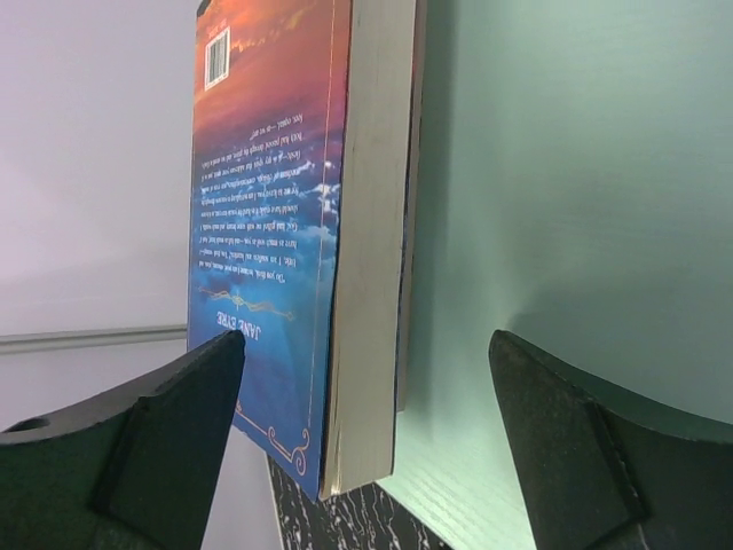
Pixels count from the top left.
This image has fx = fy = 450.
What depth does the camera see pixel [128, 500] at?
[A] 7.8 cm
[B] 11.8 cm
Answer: A
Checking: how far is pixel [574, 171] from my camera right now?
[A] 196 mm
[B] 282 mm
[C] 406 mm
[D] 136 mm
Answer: D
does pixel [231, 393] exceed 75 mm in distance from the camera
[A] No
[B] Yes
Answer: B
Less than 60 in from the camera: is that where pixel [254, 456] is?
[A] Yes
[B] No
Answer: A
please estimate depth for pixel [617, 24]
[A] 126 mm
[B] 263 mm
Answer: A
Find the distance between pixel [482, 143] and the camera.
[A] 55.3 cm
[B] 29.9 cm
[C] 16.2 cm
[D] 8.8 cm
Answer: C
